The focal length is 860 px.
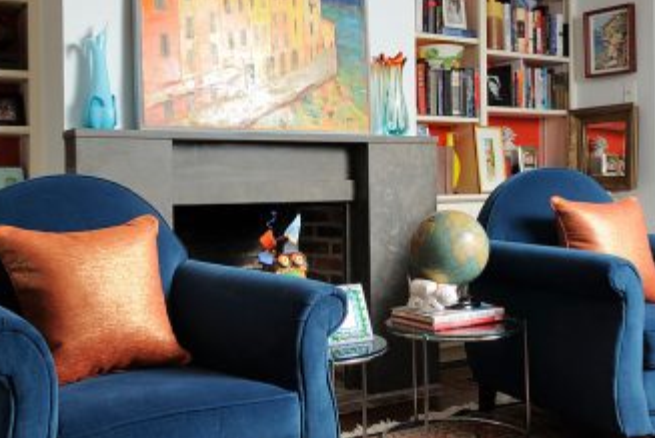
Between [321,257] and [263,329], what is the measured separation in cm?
170

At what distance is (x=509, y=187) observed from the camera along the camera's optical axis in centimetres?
331

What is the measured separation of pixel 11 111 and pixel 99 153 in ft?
2.21

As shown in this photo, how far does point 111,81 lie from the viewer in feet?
9.94

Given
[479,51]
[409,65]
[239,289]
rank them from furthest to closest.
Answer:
[479,51], [409,65], [239,289]

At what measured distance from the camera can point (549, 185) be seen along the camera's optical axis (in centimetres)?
336

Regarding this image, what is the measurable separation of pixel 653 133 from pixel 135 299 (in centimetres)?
329

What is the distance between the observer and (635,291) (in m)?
2.58

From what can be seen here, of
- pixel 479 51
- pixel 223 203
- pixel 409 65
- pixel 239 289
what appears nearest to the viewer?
pixel 239 289

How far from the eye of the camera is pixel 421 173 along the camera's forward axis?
3665 mm

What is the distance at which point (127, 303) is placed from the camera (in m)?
2.13

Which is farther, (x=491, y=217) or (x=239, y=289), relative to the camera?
(x=491, y=217)

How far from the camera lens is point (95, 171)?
2.84m

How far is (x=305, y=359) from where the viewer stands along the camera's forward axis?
201 cm

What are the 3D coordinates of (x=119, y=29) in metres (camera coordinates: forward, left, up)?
(3.05, 0.75, 0.69)

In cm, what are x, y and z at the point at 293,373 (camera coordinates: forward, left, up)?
(201, 8, -36)

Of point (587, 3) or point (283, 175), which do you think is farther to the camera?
point (587, 3)

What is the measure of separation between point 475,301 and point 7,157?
194cm

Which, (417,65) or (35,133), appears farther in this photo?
(417,65)

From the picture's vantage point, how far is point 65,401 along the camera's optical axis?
6.00ft

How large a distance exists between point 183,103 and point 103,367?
52.3 inches

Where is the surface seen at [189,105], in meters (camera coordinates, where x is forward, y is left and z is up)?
(3.16, 0.51, 0.42)

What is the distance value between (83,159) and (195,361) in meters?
0.90
